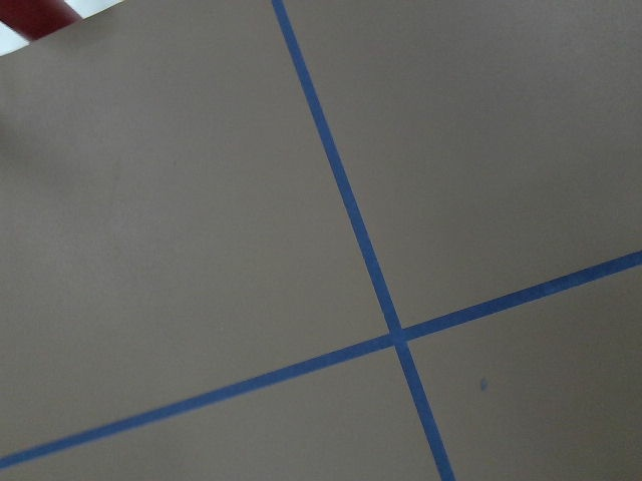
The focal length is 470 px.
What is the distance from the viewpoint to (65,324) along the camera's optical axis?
1.379 ft

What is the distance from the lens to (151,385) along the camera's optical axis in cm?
39.8

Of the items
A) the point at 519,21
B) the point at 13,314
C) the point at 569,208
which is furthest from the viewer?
the point at 13,314

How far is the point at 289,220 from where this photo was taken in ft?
1.310

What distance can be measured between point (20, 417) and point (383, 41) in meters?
0.465

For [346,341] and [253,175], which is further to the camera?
[253,175]

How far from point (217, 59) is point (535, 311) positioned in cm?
35.4

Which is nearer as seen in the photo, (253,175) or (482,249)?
(482,249)

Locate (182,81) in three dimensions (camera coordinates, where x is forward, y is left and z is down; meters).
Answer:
(0.441, 0.132, -0.153)

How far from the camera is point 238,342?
390 mm

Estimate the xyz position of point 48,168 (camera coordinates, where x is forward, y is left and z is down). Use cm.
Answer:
(45.0, 26.3, -7.2)

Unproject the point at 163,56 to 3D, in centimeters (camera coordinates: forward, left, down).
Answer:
(44.9, 15.3, -18.0)

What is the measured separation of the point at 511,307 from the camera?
35.8 centimetres

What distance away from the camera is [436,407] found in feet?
1.166

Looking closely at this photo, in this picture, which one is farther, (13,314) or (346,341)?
(13,314)

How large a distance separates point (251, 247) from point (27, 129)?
0.265m

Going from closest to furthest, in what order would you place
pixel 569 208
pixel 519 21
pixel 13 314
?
pixel 569 208 → pixel 519 21 → pixel 13 314

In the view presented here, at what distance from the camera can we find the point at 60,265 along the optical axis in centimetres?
43.0

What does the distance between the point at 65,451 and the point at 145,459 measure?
0.076m

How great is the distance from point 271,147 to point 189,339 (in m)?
0.181

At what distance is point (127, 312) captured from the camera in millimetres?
412

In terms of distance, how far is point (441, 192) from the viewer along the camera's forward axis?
38.1 centimetres

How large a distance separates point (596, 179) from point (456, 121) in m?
0.117
